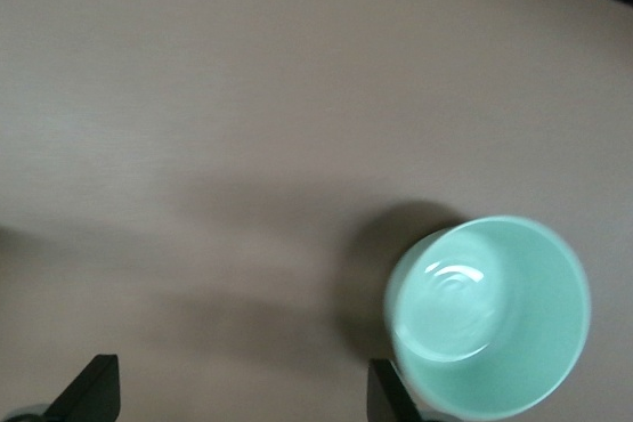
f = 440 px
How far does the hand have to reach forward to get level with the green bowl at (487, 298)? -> 13.7 cm
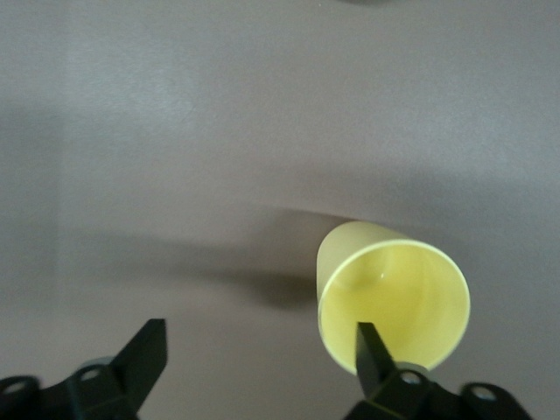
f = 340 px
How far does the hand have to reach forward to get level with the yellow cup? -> 7.6 cm
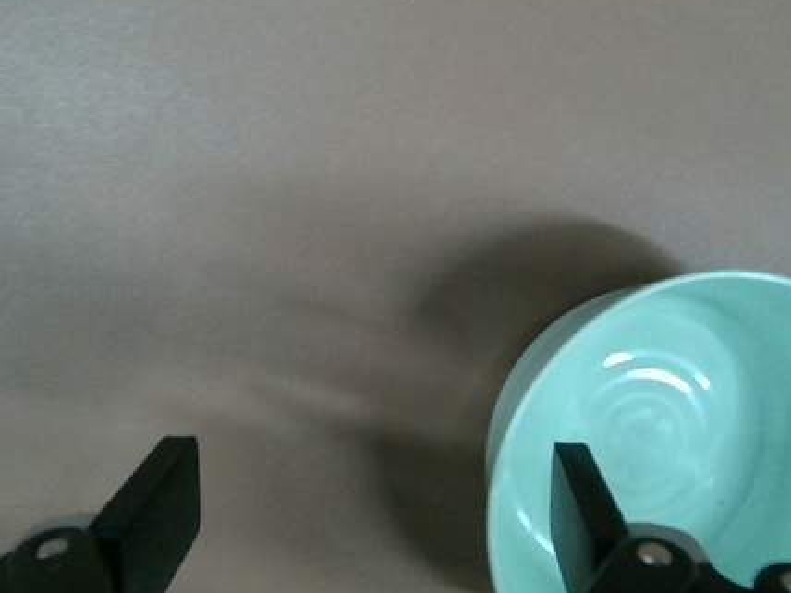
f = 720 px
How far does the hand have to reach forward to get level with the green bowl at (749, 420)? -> 6.0 cm
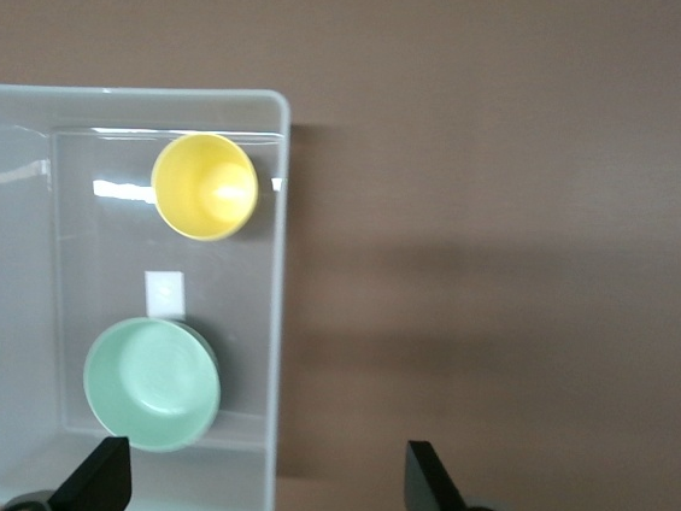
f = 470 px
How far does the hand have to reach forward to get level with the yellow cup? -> 26.5 cm
